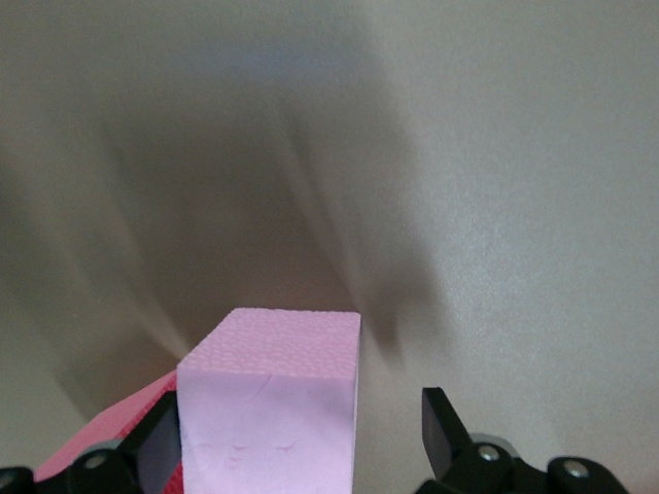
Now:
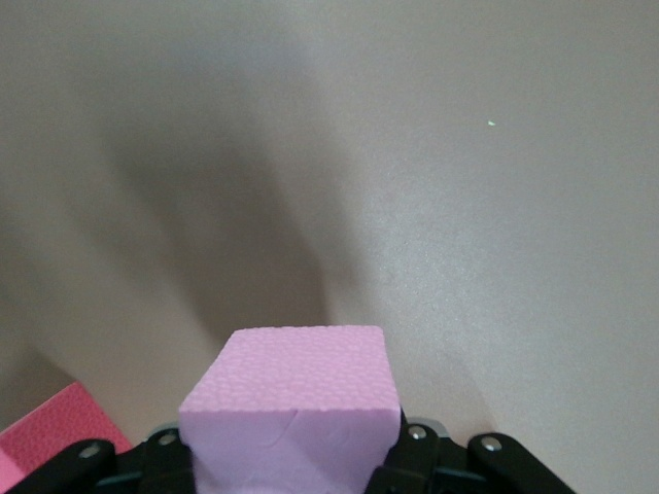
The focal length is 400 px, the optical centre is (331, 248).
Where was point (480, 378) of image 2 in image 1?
out of view
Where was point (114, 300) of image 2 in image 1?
[239, 269]
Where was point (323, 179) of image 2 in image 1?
[539, 121]
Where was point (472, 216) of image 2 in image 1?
out of view
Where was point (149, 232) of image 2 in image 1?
[292, 183]
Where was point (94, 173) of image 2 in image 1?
[226, 101]
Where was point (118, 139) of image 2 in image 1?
[262, 56]
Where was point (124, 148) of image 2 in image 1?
[268, 69]
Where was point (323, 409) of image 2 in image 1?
moved
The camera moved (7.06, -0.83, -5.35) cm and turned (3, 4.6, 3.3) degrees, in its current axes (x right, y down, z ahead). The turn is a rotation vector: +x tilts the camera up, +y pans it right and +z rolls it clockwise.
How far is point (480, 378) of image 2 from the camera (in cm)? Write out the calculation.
Match in image 1: out of view, so can't triangulate
Depth by eye ≈ 23.4 cm
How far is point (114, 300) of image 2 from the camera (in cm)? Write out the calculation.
Match in image 1: (239, 269)
Lens distortion: small
Corrected for the turn = (239, 269) rotated by (-3, -4.6, -3.3) degrees = (206, 297)
Shift in x = 206 − 114 = 92 px
Pixels from centre = 206 − 331 = -125 px
Depth = (focal length × move right − pixels from centre × move ahead) ÷ shift = (400 × 7.06 − (-125) × (-5.35)) ÷ 92 = (2824 − 668.75) ÷ 92 = 2155.25 ÷ 92 = 23.4 cm
